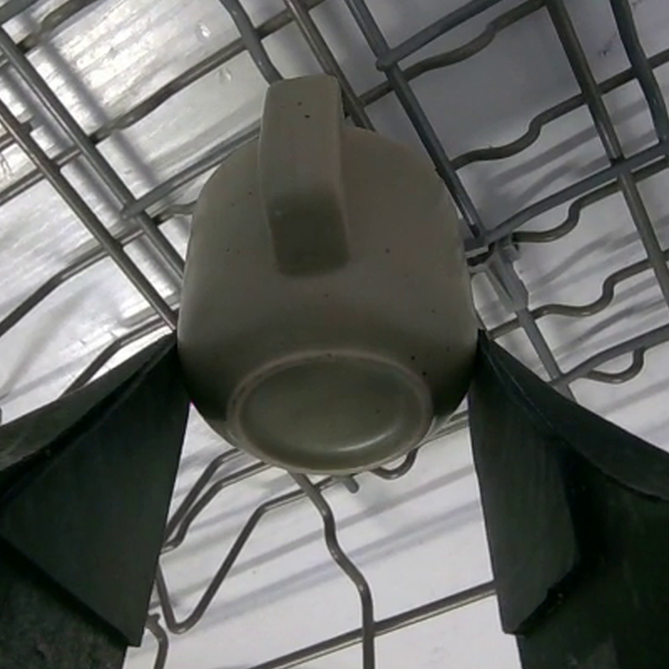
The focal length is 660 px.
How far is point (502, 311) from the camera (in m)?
0.21
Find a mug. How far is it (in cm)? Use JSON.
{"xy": [328, 325], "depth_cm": 11.5}
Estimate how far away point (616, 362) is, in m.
0.22
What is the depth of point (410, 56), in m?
0.18
